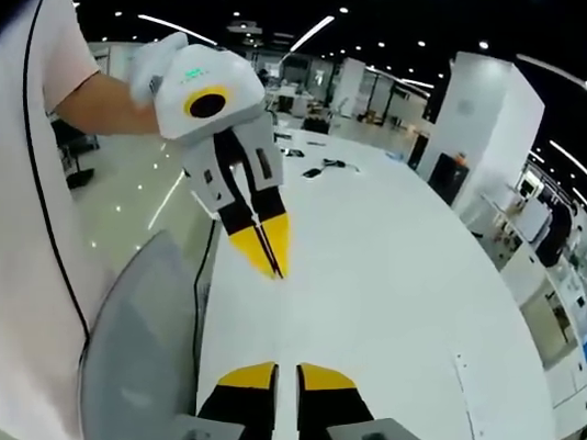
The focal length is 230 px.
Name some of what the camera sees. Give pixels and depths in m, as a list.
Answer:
- chair (147,354): 0.249 m
- table (394,300): 0.520 m

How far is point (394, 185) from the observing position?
45.11 inches

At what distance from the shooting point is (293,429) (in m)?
0.25

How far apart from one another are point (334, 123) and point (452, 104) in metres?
3.37

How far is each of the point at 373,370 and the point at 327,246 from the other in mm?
350

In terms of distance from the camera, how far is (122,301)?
253mm

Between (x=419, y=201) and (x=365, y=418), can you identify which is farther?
(x=419, y=201)

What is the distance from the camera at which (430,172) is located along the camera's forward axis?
106.71 inches

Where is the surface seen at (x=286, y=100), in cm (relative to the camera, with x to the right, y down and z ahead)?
(-13.0, -286.2, 500.1)

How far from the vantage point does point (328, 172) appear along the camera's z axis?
3.478 feet

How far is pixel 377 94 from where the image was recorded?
543.7cm

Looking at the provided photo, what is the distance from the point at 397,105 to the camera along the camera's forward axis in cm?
535.6

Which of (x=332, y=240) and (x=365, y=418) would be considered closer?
(x=365, y=418)

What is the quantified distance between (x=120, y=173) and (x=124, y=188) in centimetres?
51.1

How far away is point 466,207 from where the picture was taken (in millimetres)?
2189

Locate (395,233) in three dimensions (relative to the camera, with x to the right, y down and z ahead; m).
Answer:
(0.362, 0.038, 0.769)

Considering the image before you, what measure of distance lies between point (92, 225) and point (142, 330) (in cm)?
250.3

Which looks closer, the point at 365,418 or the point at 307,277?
the point at 365,418
